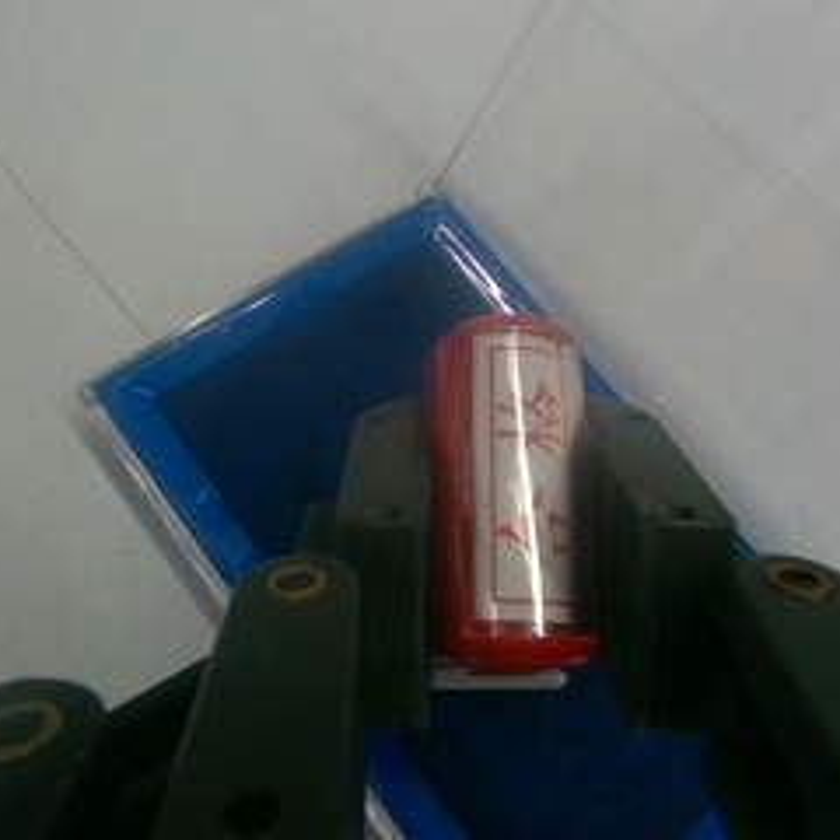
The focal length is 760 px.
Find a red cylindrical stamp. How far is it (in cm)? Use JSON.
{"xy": [502, 386], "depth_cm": 9.3}
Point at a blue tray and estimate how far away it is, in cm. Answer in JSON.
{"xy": [225, 411], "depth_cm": 14.1}
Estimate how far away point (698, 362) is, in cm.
18.1
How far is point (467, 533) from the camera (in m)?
0.088
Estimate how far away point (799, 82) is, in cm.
22.3
